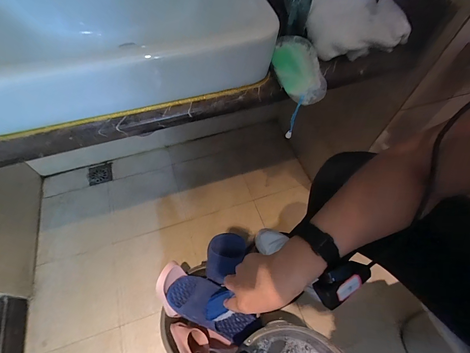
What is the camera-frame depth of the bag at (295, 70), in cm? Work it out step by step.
Edges: (286, 35), (310, 104)
Real span parallel to the image plane ≈ 13.6 cm
Span in the image = √((310 − 286)² + (104 − 35)²) = 73 px
Focal length ≈ 250 px
Distance = focal length × real span ÷ span in the image = 250 × 13.6 ÷ 73 = 46.6 cm
